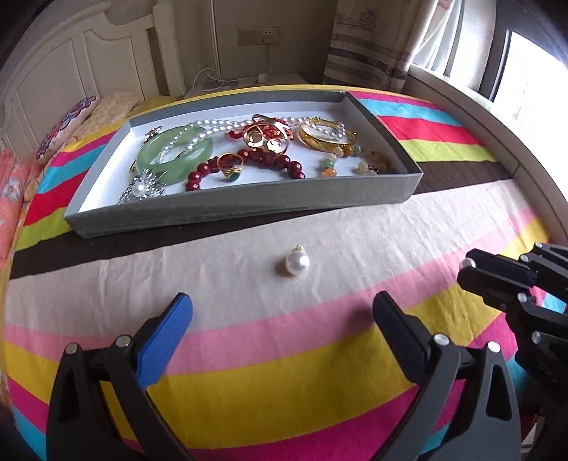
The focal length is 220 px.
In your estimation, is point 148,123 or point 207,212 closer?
point 207,212

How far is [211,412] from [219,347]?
3.9 centimetres

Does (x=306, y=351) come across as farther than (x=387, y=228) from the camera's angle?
No

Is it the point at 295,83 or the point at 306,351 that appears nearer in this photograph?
the point at 306,351

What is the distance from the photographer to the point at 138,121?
0.691 feet

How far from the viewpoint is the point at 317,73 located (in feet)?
2.772

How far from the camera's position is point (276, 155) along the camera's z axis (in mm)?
172

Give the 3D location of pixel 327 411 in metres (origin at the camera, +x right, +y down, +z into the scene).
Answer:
(0.022, 0.090, 0.082)

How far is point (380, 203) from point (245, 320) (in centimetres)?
12.7

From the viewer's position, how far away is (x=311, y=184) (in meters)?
0.129

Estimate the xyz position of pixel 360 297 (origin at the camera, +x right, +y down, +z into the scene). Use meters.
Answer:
(0.045, 0.037, 0.118)

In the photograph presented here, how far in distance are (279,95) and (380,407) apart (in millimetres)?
305

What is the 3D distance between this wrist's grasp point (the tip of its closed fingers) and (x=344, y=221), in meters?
0.064

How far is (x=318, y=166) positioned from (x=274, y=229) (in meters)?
0.074

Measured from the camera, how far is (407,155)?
15.0 centimetres

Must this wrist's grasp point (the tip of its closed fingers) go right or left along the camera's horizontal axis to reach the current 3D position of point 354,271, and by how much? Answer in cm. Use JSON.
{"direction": "right", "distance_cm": 4.4}

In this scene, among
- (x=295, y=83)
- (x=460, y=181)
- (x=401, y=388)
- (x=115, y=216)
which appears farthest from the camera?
(x=295, y=83)

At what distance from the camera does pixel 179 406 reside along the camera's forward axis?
0.079 metres

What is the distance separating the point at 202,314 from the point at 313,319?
0.201 feet

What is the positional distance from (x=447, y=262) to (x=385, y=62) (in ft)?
2.343

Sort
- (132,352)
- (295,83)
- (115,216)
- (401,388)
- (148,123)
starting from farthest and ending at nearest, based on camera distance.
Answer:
(295,83) → (148,123) → (115,216) → (401,388) → (132,352)

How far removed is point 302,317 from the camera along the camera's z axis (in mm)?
112

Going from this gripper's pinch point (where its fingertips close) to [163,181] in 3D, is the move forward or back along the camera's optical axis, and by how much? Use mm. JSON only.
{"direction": "forward", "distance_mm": 21}

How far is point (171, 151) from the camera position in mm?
192

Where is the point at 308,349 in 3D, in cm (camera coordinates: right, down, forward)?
(1.3, 6.0, 10.2)

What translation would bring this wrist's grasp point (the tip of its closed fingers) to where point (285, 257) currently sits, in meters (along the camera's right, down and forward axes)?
(0.002, -0.020, 0.002)

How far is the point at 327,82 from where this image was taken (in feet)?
2.115
